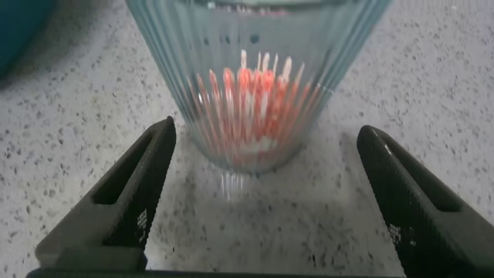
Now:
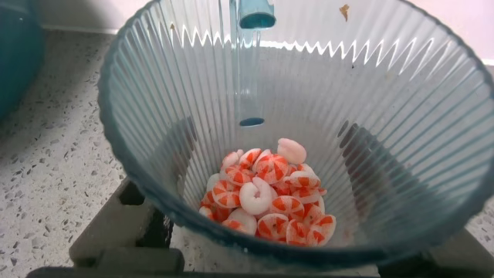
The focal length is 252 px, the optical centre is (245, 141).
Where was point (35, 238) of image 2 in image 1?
[75, 126]
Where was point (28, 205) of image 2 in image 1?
[66, 103]
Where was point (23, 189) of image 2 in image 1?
[60, 91]
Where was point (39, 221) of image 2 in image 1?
[77, 114]
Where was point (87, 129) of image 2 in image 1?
[109, 46]
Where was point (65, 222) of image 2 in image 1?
[98, 115]
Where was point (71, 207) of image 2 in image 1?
[102, 104]
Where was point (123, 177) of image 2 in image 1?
[144, 82]
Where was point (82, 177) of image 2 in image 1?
[109, 82]
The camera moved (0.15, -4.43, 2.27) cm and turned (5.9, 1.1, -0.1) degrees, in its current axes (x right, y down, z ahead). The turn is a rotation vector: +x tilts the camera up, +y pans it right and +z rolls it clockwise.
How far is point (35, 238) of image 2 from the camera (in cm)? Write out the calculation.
Same point in image 1: (75, 126)
Lens distortion: small
With the camera's turn undone = (75, 126) rotated by (-5.9, -1.1, 0.1) degrees = (68, 152)
Parallax in y = 152 - 238 = -86 px
Pixels from centre = 152 - 141 = 11 px
Depth = (focal length × move down - pixels from centre × move ahead) / parallax = (252 × (-4.43) - 11 × 2.27) / (-86) = (-1116.36 - 24.97) / (-86) = -1141.33 / (-86) = 13.3 cm
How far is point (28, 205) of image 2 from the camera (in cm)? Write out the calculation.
Same point in image 1: (66, 103)
Lens distortion: small
With the camera's turn undone = (66, 103) rotated by (-5.9, -1.1, 0.1) degrees = (61, 129)
Parallax in y = 129 - 205 = -76 px
Pixels from centre = 129 - 141 = -12 px
Depth = (focal length × move down - pixels from centre × move ahead) / parallax = (252 × (-4.43) - (-12) × 2.27) / (-76) = (-1116.36 - (-27.24)) / (-76) = -1089.12 / (-76) = 14.3 cm
